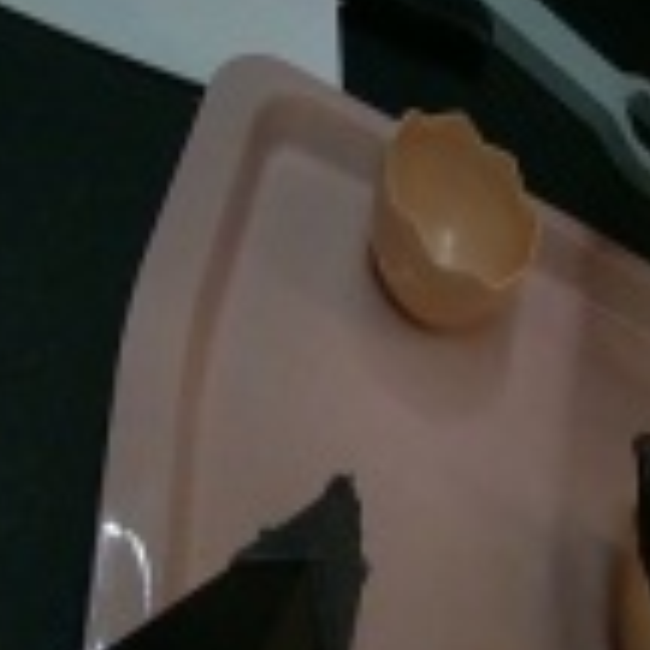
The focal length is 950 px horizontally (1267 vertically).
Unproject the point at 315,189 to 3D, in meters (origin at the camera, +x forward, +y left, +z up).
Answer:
(0.257, 0.002, 0.027)

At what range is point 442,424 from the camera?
0.240m

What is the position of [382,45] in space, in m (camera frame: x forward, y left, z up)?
(0.297, -0.018, 0.065)

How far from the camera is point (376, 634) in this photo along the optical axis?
209mm

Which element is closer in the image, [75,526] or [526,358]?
[75,526]

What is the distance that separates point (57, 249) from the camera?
22.3 centimetres

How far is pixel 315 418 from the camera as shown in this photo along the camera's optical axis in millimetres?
227

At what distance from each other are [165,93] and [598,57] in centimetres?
16.0

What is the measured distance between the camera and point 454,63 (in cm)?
30.8

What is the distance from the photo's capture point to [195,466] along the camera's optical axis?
21.1 cm

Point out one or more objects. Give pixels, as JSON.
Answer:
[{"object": "pink tray", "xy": [321, 484]}]

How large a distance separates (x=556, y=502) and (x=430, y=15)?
5.02 inches

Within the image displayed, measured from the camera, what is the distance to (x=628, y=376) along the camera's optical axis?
27.4 cm

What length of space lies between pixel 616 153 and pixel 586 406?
0.296 feet

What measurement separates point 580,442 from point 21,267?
14.5 centimetres

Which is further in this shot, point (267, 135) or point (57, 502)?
point (267, 135)

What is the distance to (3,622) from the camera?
0.186m
